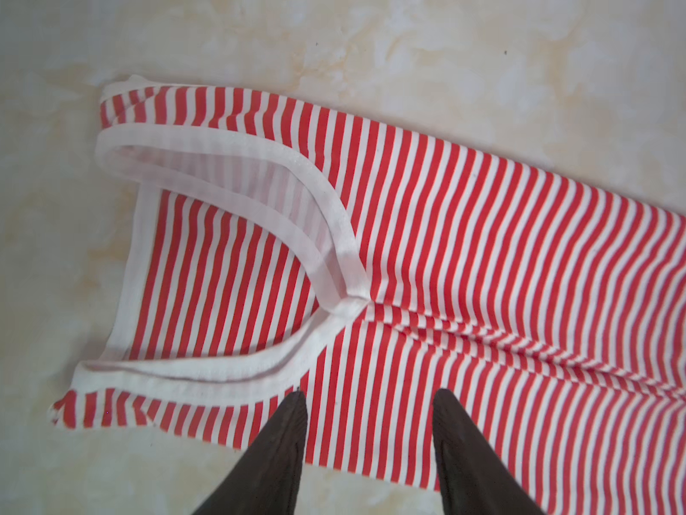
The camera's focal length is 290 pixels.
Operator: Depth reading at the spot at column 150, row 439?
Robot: 19.8cm.
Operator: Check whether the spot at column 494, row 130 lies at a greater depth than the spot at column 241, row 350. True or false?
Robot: False.
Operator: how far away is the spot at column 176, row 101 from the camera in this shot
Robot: 17.0cm.
